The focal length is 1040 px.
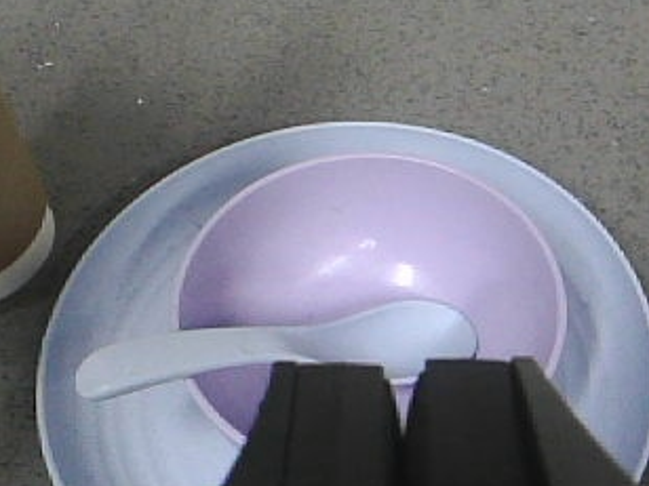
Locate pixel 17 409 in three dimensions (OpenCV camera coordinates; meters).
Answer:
(-0.113, 0.061, 0.407)

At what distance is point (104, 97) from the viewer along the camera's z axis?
0.516 m

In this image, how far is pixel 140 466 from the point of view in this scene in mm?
376

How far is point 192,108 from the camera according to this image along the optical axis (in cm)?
50.8

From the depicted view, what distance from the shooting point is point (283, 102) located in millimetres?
508

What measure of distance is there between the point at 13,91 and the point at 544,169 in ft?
0.855

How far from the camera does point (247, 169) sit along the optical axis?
1.464ft

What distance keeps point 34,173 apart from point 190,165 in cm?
6.5

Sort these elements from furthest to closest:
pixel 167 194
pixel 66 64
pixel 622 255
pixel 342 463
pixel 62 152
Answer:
pixel 66 64
pixel 62 152
pixel 167 194
pixel 622 255
pixel 342 463

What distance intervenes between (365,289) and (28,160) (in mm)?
137

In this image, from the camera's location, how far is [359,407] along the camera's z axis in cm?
10.5

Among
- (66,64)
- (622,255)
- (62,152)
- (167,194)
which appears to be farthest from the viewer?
(66,64)

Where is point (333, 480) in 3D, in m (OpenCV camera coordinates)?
(0.001, 0.021, 0.093)

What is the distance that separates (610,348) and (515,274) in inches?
1.81

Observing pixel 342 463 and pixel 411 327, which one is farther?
pixel 411 327

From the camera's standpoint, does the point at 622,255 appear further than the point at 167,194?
No

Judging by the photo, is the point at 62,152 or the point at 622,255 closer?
the point at 622,255

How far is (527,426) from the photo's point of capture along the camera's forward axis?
0.101m

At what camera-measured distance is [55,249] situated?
456mm

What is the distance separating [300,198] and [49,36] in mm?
221

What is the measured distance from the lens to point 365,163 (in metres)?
0.395

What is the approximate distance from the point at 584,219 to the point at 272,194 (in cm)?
12.4

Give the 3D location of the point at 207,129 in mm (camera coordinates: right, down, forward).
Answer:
(-55, -54, 498)
